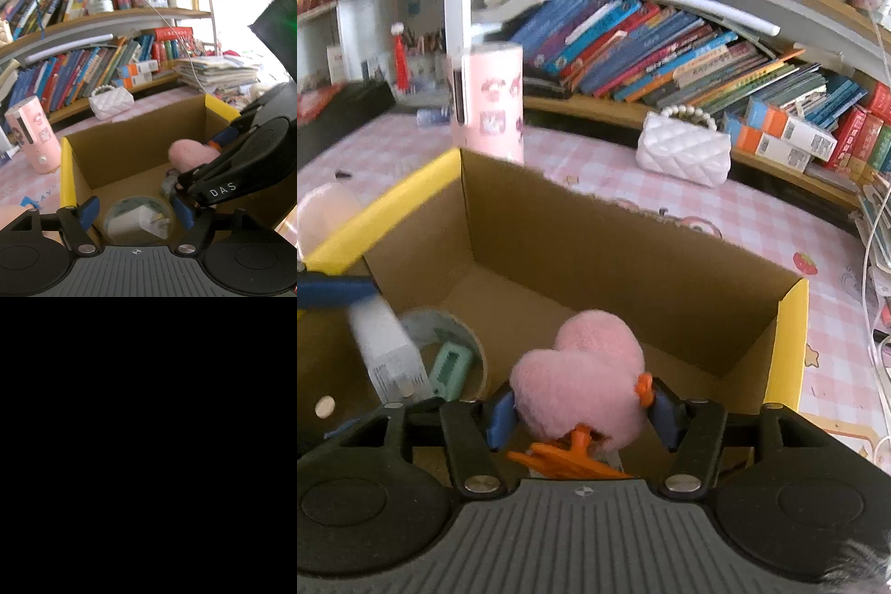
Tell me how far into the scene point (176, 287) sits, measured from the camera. 1.5 in
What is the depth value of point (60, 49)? 16.6 in
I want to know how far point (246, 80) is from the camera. 20.1 in
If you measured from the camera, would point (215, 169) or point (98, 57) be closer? Point (215, 169)
